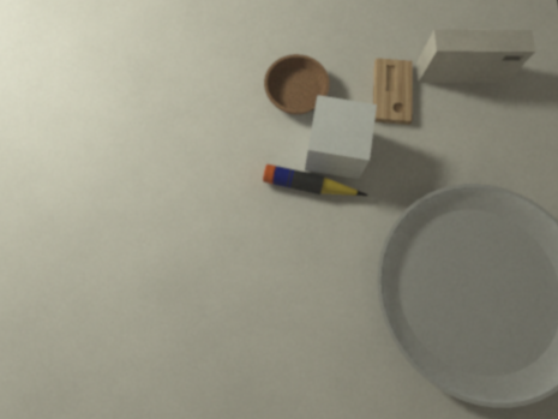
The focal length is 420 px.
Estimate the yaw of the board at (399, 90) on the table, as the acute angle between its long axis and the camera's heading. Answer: Approximately 7°
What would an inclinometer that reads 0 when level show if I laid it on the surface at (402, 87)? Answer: Approximately 0°
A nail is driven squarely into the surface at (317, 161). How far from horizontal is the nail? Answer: Approximately 0°
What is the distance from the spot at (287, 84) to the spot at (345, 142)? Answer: Approximately 0.107 m
